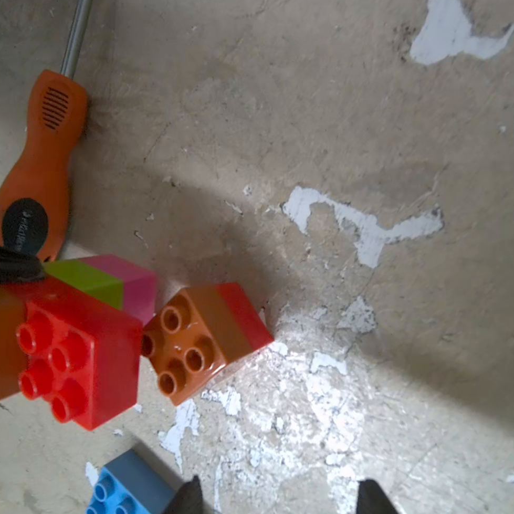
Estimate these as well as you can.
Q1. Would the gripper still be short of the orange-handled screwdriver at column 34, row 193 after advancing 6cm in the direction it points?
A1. yes

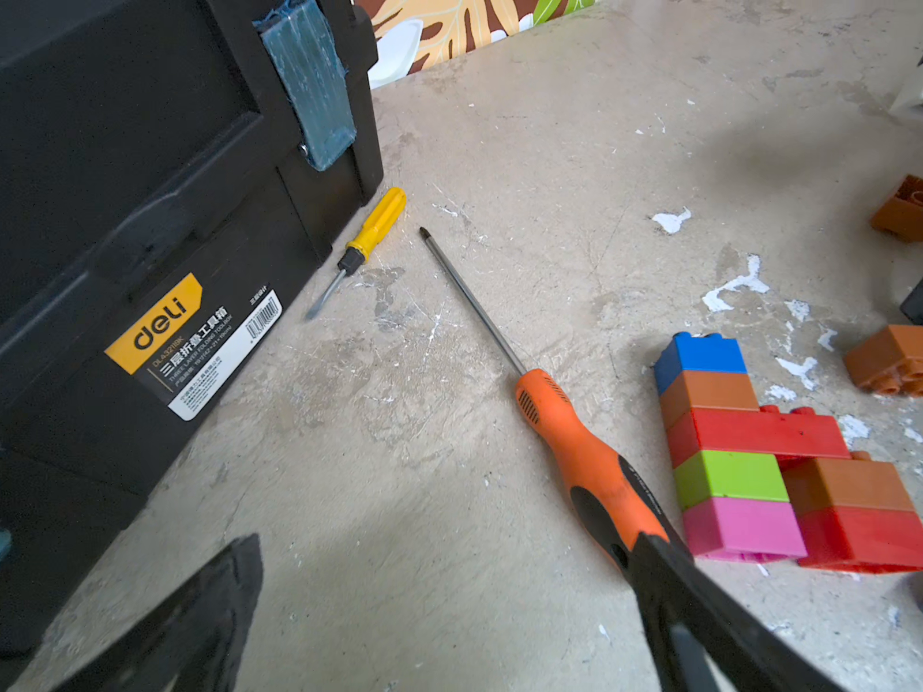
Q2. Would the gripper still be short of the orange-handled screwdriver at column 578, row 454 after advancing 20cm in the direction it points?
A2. no

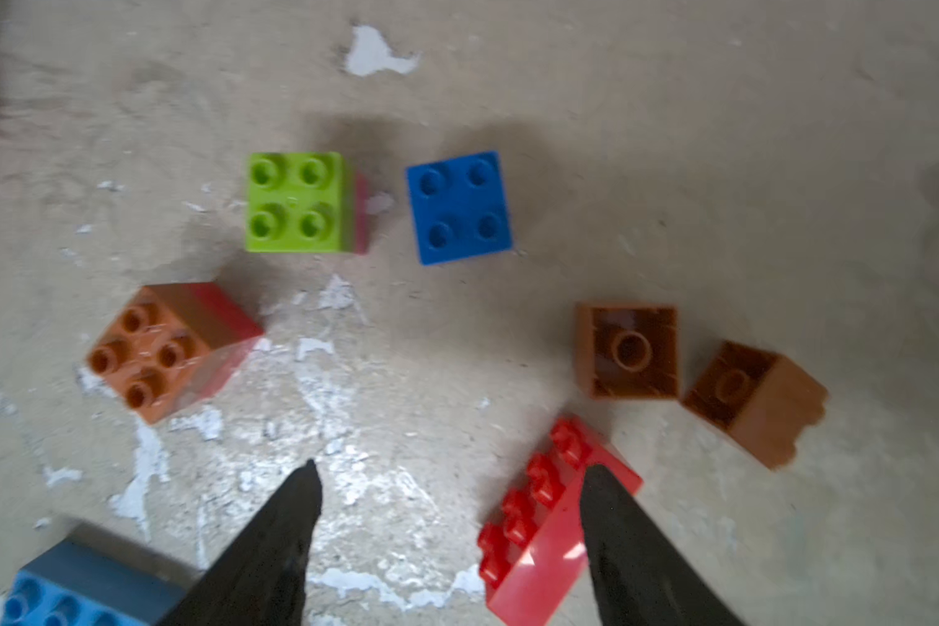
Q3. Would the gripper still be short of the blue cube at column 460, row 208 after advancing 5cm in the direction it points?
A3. yes

